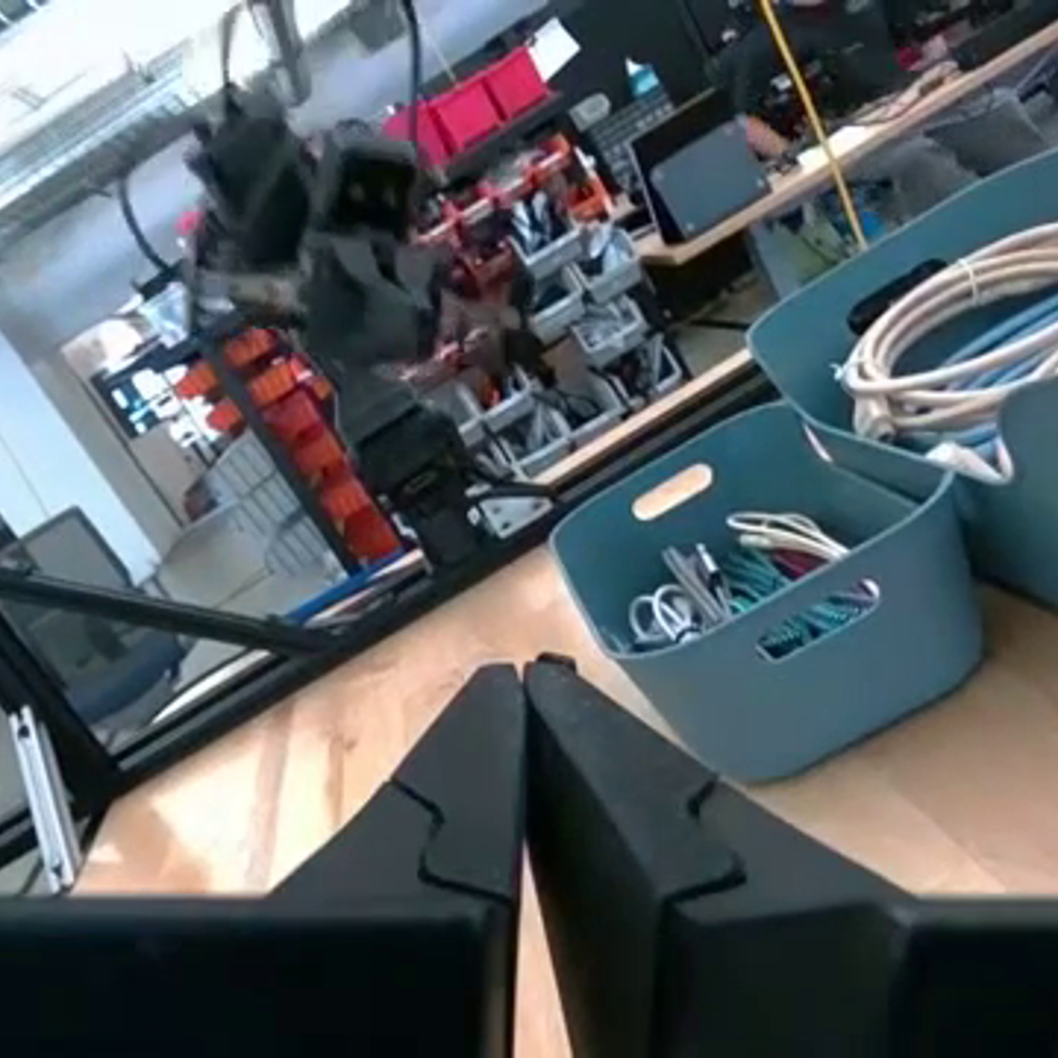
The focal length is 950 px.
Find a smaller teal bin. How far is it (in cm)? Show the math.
Location: (765, 715)
Edges: (627, 673), (953, 491)
Span in the image = √((953 − 627)² + (673 − 491)²) = 373 px
Actual span ≈ 13.1 cm
Distance = focal length × actual span / span in the image = 950 × 13.1 / 373 = 33.4 cm
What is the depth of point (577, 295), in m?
2.328
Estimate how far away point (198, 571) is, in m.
4.936
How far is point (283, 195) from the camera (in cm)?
51.4
